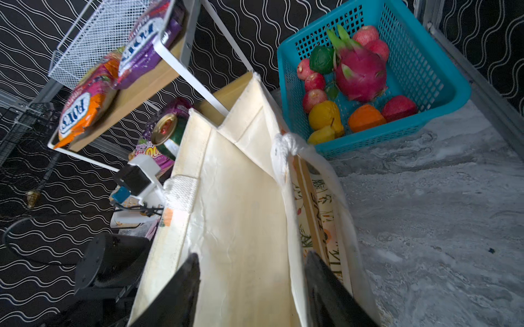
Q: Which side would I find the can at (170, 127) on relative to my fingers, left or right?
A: Easy: left.
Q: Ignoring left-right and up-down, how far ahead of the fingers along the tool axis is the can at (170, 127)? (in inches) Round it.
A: Something like 9 inches.
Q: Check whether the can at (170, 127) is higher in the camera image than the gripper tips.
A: Yes.
